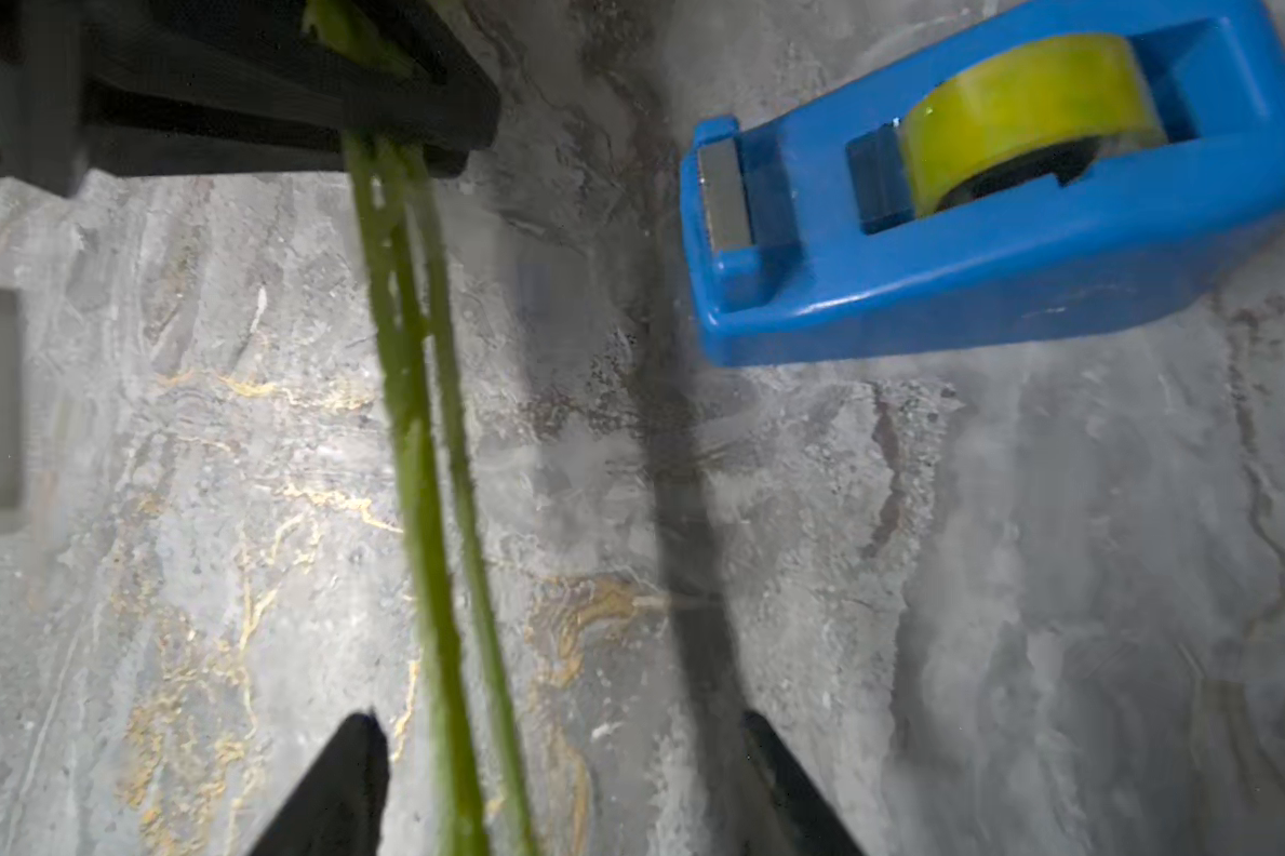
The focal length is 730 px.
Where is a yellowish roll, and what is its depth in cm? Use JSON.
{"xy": [1056, 95], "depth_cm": 13.0}
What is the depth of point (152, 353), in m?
0.243
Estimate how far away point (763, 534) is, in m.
0.179
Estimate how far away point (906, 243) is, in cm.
15.3
